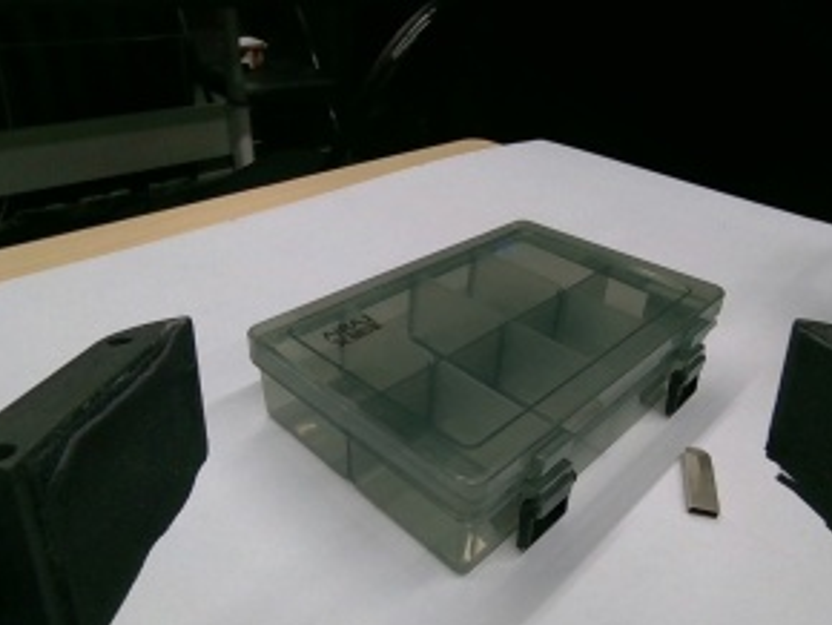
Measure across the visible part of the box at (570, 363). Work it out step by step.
True size ≈ 20.3 cm
Opposite edges: (326, 461), (718, 305)
Apparent size = √((718 - 326)² + (461 - 305)²) = 422 px
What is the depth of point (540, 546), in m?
0.243
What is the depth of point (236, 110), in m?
1.779
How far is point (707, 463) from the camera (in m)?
0.280
